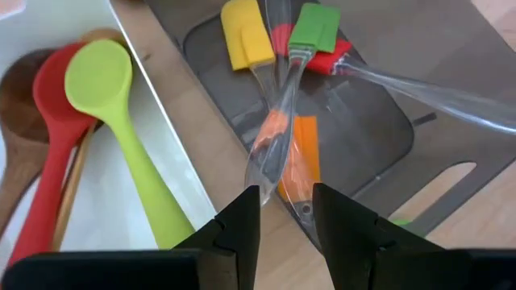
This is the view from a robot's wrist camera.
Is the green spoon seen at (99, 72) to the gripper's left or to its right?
Relative to the end effector, the green spoon seen at (99, 72) falls on the left.

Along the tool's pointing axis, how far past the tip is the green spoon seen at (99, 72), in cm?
The green spoon seen at (99, 72) lies ahead of the gripper tips, along the gripper axis, by 5.7 centimetres.

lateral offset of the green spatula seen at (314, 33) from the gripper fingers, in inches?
The lateral shift required before the jaws line up with the green spatula seen at (314, 33) is 1.1 inches to the right.

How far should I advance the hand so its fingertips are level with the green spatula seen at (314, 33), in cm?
Only counting the approach direction, the green spatula seen at (314, 33) is forward of the fingertip plane by 10.6 centimetres.

